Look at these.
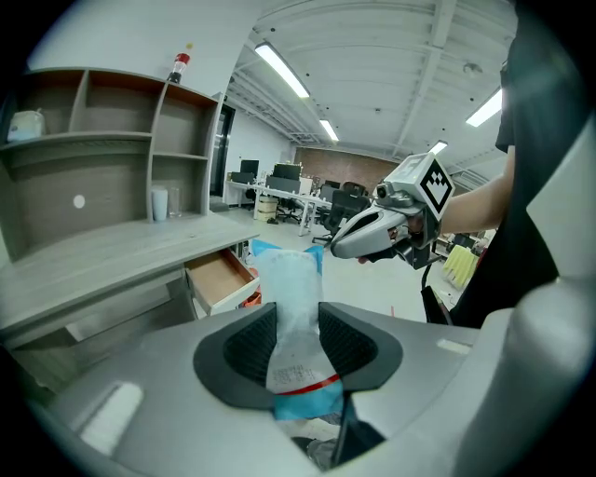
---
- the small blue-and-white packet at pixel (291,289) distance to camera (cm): 11
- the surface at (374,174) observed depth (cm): 413
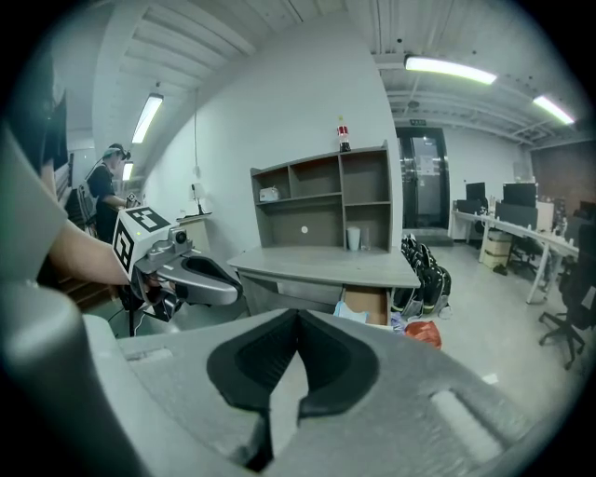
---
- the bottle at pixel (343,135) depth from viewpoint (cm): 68
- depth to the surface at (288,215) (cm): 106
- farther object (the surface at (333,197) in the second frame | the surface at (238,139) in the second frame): surface at (238,139) in the second frame
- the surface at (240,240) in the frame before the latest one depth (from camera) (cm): 47
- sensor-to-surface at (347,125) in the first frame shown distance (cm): 318
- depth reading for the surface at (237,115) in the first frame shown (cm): 288
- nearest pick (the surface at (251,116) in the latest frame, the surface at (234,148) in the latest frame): surface at (251,116) in the latest frame
